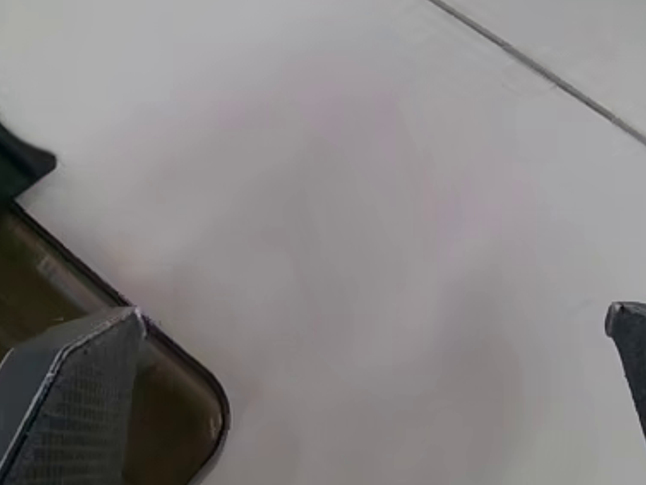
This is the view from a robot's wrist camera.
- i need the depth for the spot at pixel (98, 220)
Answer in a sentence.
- The spot at pixel (98, 220) is at a depth of 0.168 metres.
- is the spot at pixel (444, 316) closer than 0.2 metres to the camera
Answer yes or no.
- yes
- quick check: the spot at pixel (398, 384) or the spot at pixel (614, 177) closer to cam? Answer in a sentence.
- Of the spot at pixel (398, 384) and the spot at pixel (614, 177), the lower depth value goes to the spot at pixel (398, 384).
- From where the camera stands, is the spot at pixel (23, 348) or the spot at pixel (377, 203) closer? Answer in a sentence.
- Between the spot at pixel (23, 348) and the spot at pixel (377, 203), the one closer to the camera is the spot at pixel (23, 348).
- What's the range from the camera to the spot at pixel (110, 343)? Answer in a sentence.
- From the look of it, the spot at pixel (110, 343) is 0.088 metres from the camera.
